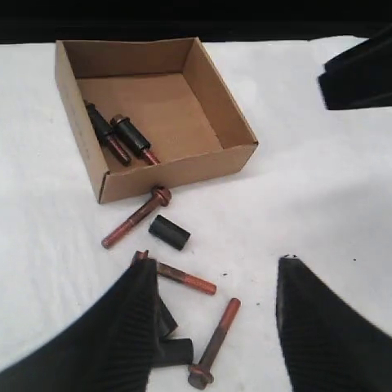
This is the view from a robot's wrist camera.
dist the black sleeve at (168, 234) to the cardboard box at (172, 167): 2 inches.
